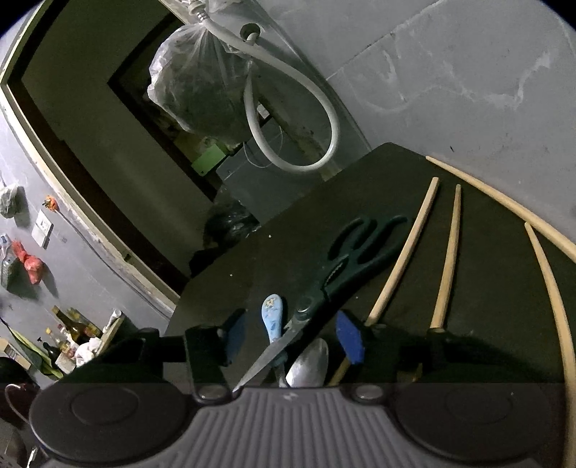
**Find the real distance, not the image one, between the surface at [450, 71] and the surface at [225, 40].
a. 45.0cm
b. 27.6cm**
a.

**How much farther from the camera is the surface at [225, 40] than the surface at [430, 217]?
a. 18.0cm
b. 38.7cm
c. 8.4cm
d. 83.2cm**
a.

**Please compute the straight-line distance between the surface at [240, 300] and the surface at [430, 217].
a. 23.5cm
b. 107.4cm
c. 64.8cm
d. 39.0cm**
a.

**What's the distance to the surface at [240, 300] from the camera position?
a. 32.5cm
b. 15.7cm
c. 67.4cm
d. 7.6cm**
a.

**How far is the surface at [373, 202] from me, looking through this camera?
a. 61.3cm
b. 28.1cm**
b.

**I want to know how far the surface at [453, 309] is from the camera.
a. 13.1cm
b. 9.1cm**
a.

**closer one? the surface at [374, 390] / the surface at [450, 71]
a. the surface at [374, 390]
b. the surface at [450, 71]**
a.

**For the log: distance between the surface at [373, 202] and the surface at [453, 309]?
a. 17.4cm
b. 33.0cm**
a.

